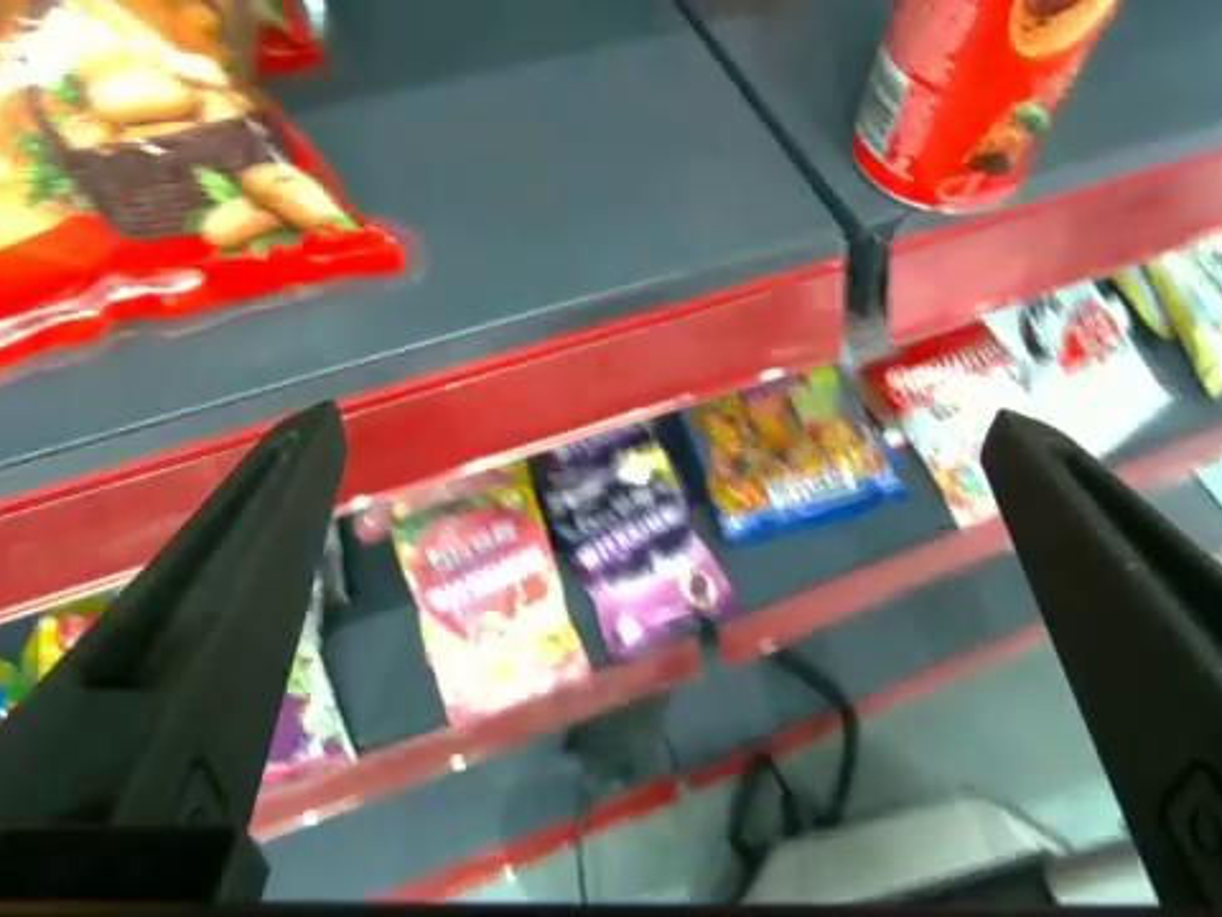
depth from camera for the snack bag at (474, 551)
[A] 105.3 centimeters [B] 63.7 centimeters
B
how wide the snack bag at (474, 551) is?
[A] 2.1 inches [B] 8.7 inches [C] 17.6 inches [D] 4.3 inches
D
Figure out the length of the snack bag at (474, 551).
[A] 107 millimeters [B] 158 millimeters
B
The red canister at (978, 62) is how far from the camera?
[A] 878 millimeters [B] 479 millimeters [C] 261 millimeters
C
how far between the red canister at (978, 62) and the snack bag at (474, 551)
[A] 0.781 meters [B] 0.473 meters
B
